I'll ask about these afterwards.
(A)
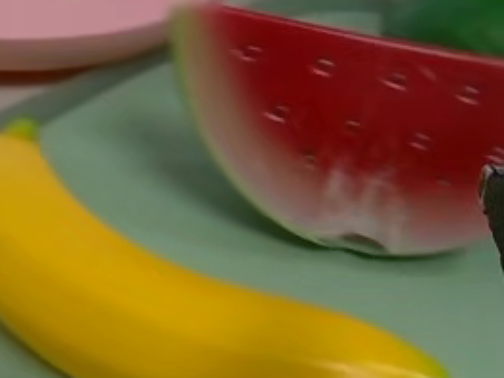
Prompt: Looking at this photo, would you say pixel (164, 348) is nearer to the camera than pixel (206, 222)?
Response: Yes.

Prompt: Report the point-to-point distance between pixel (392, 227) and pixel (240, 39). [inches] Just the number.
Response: 2.9

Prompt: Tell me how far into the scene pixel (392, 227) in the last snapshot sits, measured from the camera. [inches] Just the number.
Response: 9.0

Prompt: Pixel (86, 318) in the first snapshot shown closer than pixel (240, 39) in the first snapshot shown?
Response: Yes.

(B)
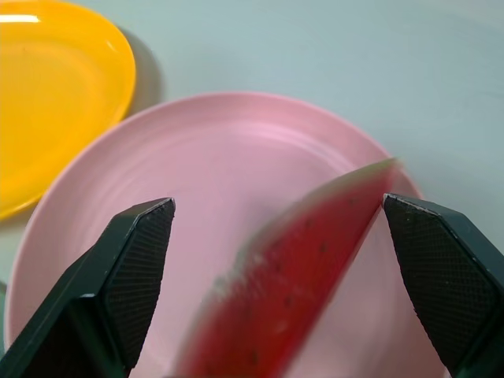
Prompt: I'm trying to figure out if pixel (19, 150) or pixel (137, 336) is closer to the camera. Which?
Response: pixel (137, 336)

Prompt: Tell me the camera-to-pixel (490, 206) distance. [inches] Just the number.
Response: 7.0

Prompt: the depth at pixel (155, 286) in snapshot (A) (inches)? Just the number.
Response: 6.9

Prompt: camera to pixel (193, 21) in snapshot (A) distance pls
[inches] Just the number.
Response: 7.8

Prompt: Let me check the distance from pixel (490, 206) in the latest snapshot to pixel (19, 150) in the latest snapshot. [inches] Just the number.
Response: 11.6

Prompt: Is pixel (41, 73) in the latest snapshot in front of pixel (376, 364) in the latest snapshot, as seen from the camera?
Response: No.

